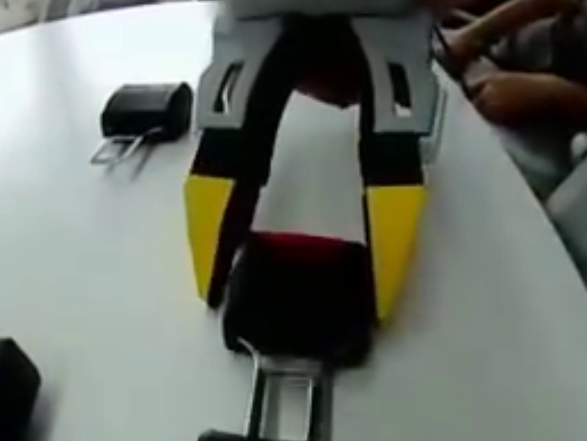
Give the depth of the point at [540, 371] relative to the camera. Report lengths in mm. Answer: 164 millimeters
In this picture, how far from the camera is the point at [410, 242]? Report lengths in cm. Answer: 16.7 centimeters
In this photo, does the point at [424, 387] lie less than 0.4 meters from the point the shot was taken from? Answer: yes
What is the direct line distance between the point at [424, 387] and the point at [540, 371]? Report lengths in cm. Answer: 5.3 centimeters
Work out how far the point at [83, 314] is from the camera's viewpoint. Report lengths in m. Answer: 0.170 meters
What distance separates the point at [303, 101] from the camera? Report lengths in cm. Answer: 32.7 centimeters
